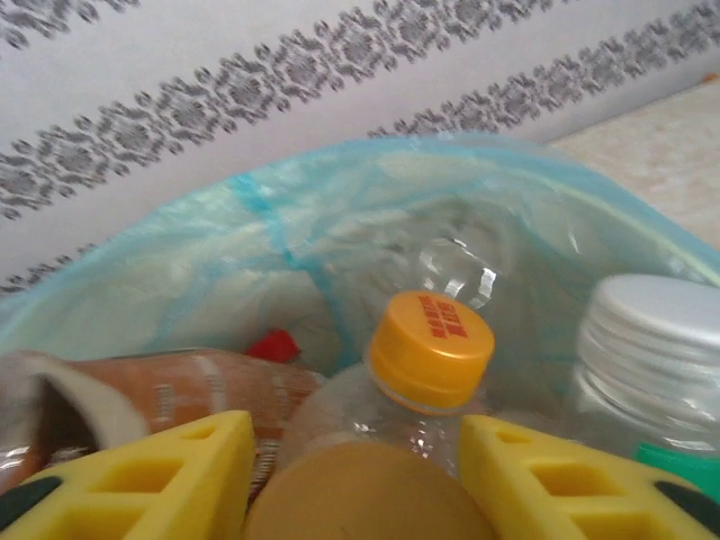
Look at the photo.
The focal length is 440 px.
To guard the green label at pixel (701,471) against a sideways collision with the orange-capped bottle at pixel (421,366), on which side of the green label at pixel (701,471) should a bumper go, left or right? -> left
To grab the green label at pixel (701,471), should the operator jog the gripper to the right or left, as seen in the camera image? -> right
